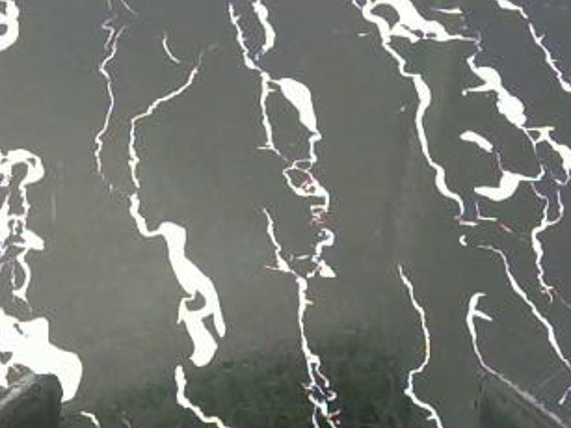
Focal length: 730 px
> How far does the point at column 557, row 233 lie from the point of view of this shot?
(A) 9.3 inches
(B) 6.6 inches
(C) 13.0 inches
A
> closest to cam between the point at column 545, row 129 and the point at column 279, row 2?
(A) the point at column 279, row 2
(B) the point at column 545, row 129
B
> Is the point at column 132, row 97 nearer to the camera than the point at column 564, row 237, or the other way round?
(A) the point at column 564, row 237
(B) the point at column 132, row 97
A
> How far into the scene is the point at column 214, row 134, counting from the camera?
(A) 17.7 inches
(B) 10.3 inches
B
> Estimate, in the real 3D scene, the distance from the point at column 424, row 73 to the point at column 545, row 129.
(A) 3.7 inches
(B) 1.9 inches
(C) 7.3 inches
B
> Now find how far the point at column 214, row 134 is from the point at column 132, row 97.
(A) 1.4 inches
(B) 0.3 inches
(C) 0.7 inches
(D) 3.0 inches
A
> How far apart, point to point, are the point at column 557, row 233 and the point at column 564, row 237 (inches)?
0.1 inches
